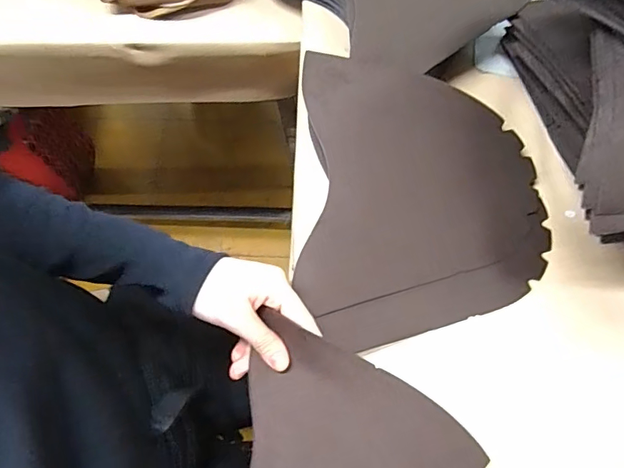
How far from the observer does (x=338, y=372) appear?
0.34m

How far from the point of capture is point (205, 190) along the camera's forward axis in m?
1.21

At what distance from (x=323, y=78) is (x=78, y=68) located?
0.32 metres

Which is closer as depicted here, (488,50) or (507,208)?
(507,208)

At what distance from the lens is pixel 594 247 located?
1.303 feet

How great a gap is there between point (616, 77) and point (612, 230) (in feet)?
0.34

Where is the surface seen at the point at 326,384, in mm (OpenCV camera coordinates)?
(11, 113, 342)

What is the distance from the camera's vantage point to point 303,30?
50.3cm

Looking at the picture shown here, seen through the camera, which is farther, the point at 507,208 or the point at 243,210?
the point at 243,210

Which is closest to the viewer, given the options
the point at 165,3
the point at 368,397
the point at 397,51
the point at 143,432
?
the point at 368,397

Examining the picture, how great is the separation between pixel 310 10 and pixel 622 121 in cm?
32.6

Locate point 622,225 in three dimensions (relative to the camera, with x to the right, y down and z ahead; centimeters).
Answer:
(21.0, -0.6, 31.0)

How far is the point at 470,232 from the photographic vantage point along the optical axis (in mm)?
401

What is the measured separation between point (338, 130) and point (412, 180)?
0.08m

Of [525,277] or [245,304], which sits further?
[525,277]

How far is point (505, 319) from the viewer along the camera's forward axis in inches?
14.97

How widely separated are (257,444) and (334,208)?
202 mm

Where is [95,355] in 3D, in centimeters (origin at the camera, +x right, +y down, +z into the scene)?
(-15.9, 8.9, 33.6)

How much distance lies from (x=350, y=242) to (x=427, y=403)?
14.5cm

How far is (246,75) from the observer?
0.56 m

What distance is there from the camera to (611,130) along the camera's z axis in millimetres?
312

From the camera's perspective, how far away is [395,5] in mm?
442

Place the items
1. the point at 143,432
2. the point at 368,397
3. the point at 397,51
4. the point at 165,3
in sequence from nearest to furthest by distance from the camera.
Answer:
1. the point at 368,397
2. the point at 143,432
3. the point at 397,51
4. the point at 165,3
